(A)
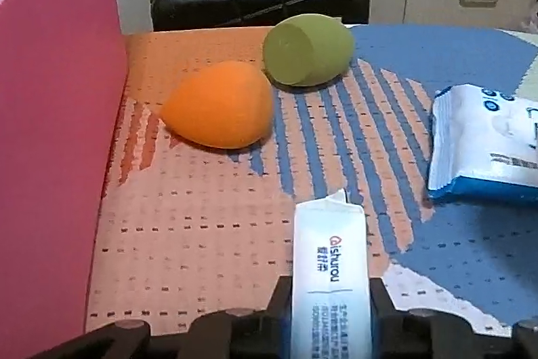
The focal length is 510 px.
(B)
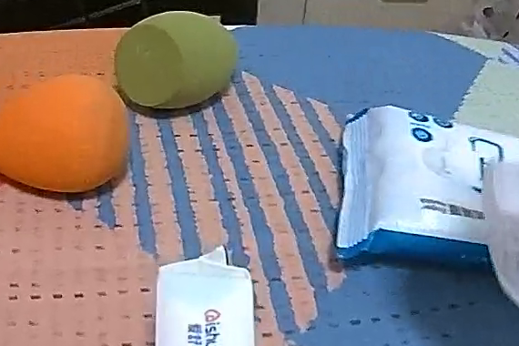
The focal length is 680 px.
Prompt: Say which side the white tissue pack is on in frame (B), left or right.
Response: right

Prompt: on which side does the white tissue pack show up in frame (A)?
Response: right

